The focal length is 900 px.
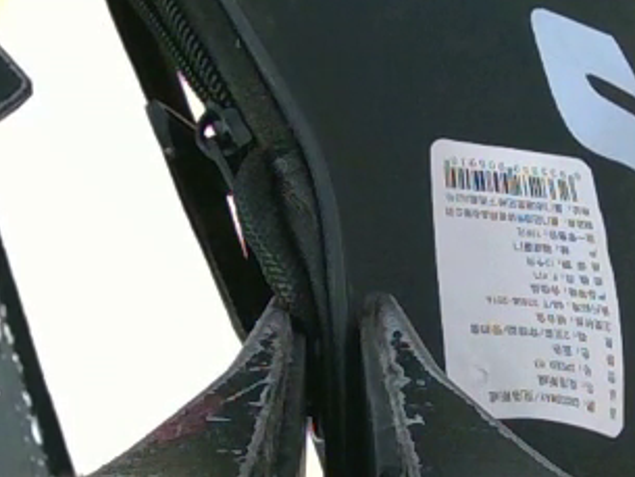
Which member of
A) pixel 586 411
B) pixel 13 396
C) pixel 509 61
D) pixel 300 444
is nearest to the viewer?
pixel 300 444

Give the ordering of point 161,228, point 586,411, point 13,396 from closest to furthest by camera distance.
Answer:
point 586,411
point 161,228
point 13,396

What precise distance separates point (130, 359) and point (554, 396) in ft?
1.04

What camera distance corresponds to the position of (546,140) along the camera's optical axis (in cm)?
18.7

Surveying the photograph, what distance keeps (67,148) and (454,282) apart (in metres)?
0.36

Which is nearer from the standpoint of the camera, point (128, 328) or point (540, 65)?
point (540, 65)

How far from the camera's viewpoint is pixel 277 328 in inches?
5.00

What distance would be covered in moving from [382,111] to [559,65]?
0.05m

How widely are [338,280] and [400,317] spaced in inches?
0.52

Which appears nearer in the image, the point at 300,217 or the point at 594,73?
the point at 300,217

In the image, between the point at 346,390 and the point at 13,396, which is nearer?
the point at 346,390

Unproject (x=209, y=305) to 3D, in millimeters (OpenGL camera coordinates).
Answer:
(-49, -30, -421)

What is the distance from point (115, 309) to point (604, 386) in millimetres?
326

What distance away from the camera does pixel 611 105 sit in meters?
0.21

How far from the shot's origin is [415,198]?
0.556 feet

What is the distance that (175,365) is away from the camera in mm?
429

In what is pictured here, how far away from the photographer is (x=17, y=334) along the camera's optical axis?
49.7 centimetres

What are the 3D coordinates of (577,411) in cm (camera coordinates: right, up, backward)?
(4.8, -3.1, -16.3)

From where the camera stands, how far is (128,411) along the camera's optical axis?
44.6cm

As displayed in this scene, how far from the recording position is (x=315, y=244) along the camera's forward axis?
0.15m

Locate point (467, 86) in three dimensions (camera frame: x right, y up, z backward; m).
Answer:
(0.032, 0.032, -0.188)

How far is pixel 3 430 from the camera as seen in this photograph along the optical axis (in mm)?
494

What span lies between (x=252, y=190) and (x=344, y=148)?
2.3 cm
